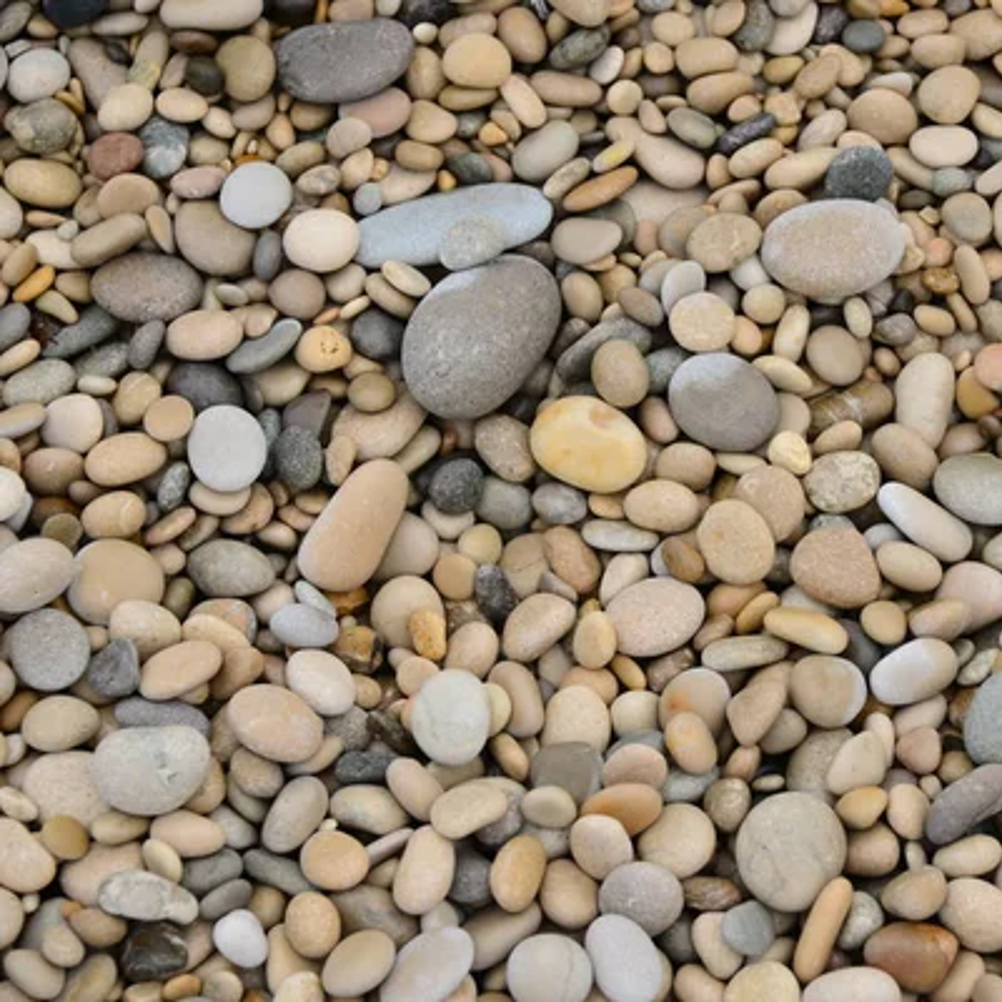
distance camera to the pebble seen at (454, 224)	110.0 centimetres.
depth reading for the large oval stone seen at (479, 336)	106.8 centimetres.
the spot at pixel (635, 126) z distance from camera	113.2 centimetres.
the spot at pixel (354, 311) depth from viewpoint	109.0 centimetres.
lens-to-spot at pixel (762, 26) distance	115.2 centimetres.
